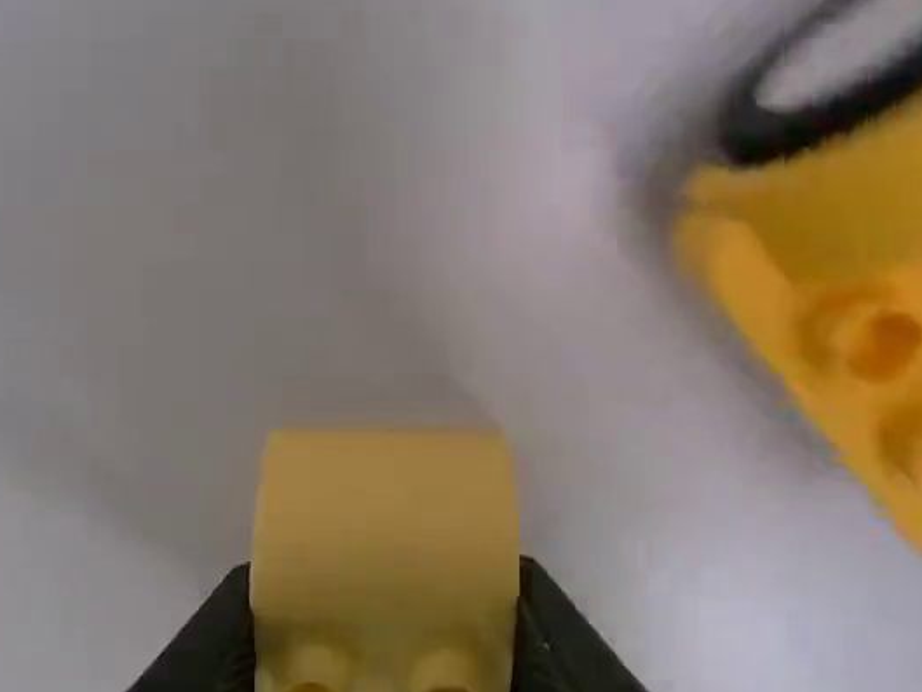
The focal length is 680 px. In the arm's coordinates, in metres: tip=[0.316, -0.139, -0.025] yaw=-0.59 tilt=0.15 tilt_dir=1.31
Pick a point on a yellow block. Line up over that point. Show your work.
Yellow block: pixel (386, 529)
Spot straight below the gripper: (384, 598)
Offset right in the picture ~ 0.001 m
Offset up in the picture ~ 0.018 m
Picture right, in the arm's axes = (cos(yaw), sin(yaw)) = (cos(-0.59), sin(-0.59)) = (0.831, -0.556)
Picture up, in the arm's axes = (-sin(yaw), cos(yaw)) = (0.556, 0.831)
Move = offset right * picture right + offset up * picture up = 0.001 * (0.831, -0.556) + 0.018 * (0.556, 0.831) = (0.011, 0.014) m
Goal = tip + move = (0.316, -0.139) + (0.011, 0.014) = (0.327, -0.125) m
Distance to move = sqrt(0.011**2 + 0.014**2) = 0.018 m
Lined up before the move (within 0.02 m)? 0.018 < 0.02, so yes
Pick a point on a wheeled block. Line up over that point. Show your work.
Wheeled block: pixel (839, 302)
Spot straight below the gripper: (384, 598)
Offset right in the picture ~ 0.045 m
Offset up in the picture ~ 0.046 m
Picture right, in the arm's axes = (cos(yaw), sin(yaw)) = (cos(-0.59), sin(-0.59)) = (0.831, -0.556)
Picture up, in the arm's axes = (-sin(yaw), cos(yaw)) = (0.556, 0.831)
Move = offset right * picture right + offset up * picture up = 0.045 * (0.831, -0.556) + 0.046 * (0.556, 0.831) = (0.063, 0.013) m
Goal = tip + move = (0.316, -0.139) + (0.063, 0.013) = (0.379, -0.126) m
Distance to move = sqrt(0.063**2 + 0.013**2) = 0.064 m
Lined up before the move (within 0.02 m)? 0.064 >= 0.02, so no
